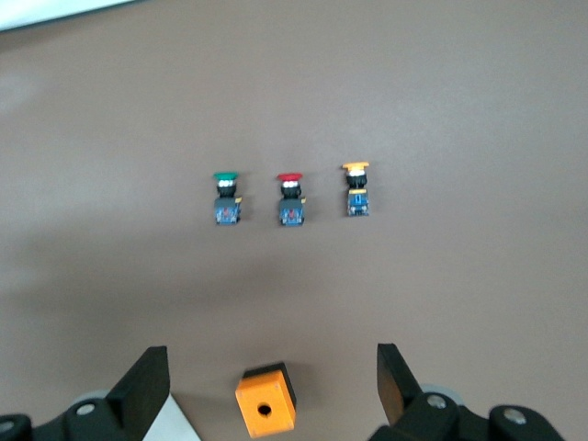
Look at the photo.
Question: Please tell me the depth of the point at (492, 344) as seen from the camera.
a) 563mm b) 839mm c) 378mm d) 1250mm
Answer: a)

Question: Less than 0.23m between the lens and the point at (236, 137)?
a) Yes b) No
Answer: b)

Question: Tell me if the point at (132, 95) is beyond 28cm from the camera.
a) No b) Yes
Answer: b)

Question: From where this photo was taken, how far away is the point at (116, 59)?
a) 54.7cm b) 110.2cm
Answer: a)

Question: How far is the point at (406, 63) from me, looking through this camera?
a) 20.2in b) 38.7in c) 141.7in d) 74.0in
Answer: a)

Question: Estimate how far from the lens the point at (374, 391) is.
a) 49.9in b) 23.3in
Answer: b)

